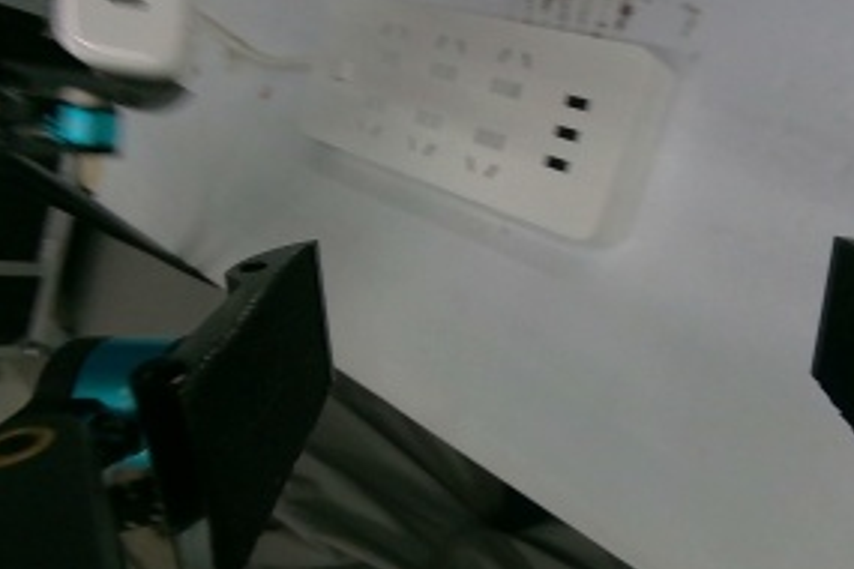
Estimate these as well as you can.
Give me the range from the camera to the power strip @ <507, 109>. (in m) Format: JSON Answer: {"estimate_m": 0.311}
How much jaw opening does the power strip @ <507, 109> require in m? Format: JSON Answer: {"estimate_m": 0.085}
